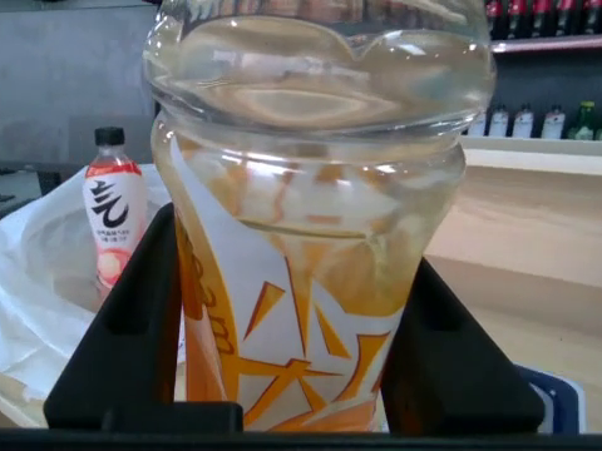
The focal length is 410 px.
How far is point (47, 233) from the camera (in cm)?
47.4
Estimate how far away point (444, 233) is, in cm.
60.2
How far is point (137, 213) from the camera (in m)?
0.45
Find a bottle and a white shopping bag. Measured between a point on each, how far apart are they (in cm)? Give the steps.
Bottle: at (114, 189), depth: about 42.5 cm
White shopping bag: at (39, 254), depth: about 46.4 cm
Gap in the image plane: about 11.9 cm
Depth gap = 46.4 - 42.5 = 3.9 cm
Distance = sqrt(gap in the image plane^2 + depth gap^2) = sqrt(11.9^2 + 3.9^2) = 12.5 cm
